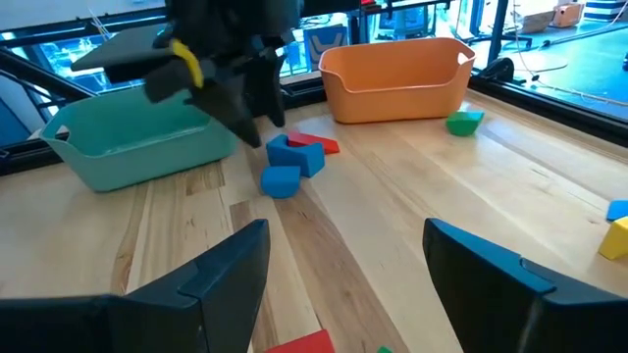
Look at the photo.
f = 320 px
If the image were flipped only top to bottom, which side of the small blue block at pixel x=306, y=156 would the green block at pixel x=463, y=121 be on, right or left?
right
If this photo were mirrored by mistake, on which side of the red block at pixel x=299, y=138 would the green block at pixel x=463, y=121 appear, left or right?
left
